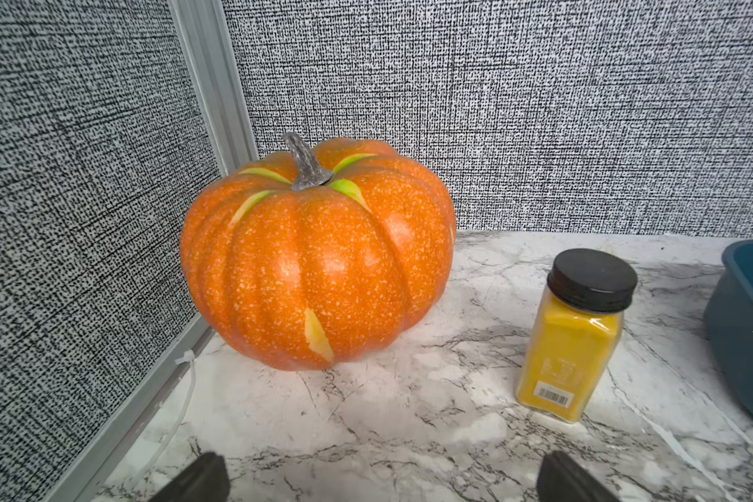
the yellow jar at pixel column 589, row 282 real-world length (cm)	10.6
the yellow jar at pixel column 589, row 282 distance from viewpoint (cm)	17.9
